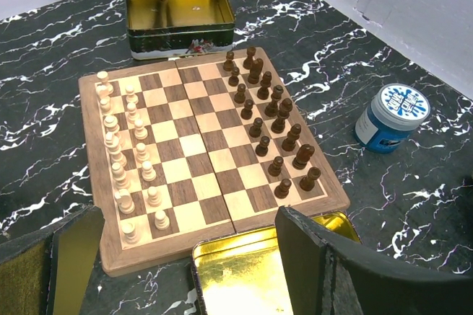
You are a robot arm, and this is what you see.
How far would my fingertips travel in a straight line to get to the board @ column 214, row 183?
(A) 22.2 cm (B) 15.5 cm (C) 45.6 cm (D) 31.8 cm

(A)

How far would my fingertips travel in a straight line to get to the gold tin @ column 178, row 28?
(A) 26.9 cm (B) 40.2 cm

(B)

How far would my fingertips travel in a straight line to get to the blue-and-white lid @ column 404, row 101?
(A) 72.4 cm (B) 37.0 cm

(B)

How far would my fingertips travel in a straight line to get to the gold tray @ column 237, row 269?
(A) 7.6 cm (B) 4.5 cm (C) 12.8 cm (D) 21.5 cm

(D)

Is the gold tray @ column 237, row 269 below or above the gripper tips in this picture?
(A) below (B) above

(A)

